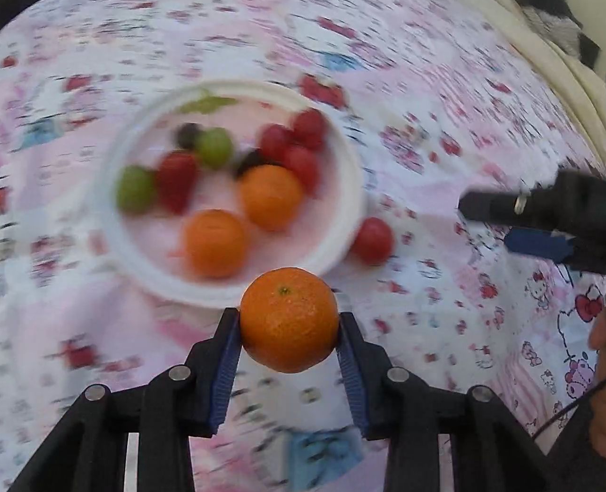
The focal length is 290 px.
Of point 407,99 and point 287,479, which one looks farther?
point 407,99

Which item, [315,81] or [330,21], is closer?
[315,81]

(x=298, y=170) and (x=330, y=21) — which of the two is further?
(x=330, y=21)

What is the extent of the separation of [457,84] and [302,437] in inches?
16.14

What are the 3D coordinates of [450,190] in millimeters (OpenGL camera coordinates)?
(136, 51, -241)

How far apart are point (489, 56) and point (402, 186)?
46.0 centimetres

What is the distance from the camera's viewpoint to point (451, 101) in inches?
11.01

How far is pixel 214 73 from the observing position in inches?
9.39

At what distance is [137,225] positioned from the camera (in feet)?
0.596

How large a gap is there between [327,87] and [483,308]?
239mm

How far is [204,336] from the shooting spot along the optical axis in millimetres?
169

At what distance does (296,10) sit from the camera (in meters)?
0.313

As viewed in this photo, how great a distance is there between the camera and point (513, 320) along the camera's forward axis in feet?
0.630

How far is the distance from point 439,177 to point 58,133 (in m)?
0.353

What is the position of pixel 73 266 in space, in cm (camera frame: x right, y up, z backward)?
(-16.1, -1.4, -15.8)

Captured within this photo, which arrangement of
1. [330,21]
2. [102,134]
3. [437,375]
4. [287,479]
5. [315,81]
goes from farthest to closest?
[330,21] > [315,81] > [102,134] > [437,375] > [287,479]

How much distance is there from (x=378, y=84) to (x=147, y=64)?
25.0 cm

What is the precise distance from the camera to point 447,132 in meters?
0.263

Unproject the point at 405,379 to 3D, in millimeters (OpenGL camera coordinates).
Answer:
(29, -37, -72)

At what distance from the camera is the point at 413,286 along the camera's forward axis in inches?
8.00

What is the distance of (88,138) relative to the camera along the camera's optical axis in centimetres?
18.4

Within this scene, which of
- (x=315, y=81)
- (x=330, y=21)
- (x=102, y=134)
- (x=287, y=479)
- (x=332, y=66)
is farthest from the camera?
(x=330, y=21)

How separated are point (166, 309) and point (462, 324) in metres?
0.205
